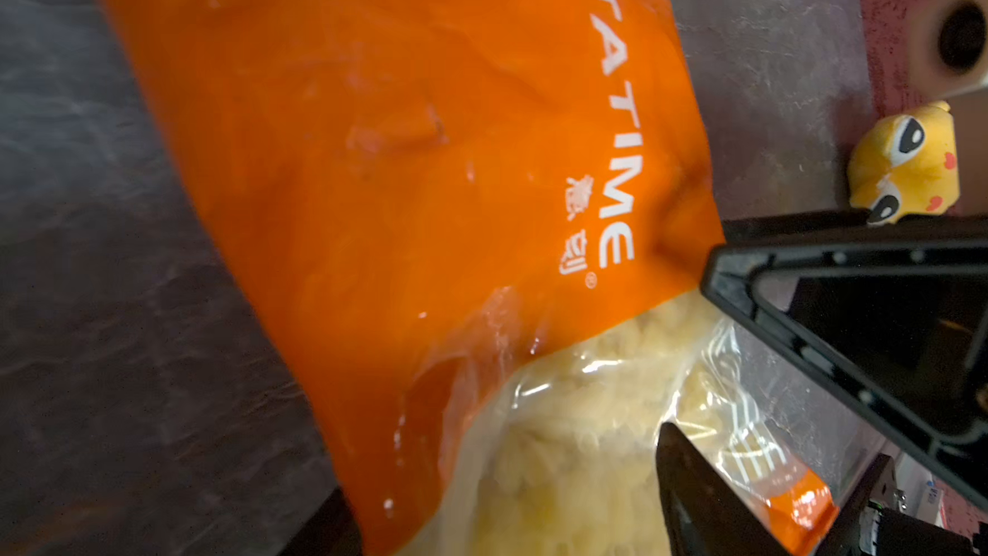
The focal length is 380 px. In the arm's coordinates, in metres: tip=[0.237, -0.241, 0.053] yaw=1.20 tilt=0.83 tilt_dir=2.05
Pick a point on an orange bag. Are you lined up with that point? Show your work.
Orange bag: pixel (410, 72)
Going straight down, the gripper lands at: (450, 403)
Error right in the picture ≈ -0.034 m
Error up in the picture ≈ 0.081 m
Picture right, in the arm's axes = (cos(yaw), sin(yaw)) = (cos(1.20), sin(1.20)) = (0.362, 0.932)
Picture up, in the arm's axes = (-sin(yaw), cos(yaw)) = (-0.932, 0.362)
Move = error right × picture right + error up × picture up = -0.034 × (0.362, 0.932) + 0.081 × (-0.932, 0.362) = (-0.088, -0.002) m
Target = tip + move = (0.237, -0.241) + (-0.088, -0.002) = (0.149, -0.243) m
Distance to move = √((-0.088)² + (-0.002)²) = 0.088 m
Lined up (within 0.02 m)? 0.088 ≥ 0.02, so no
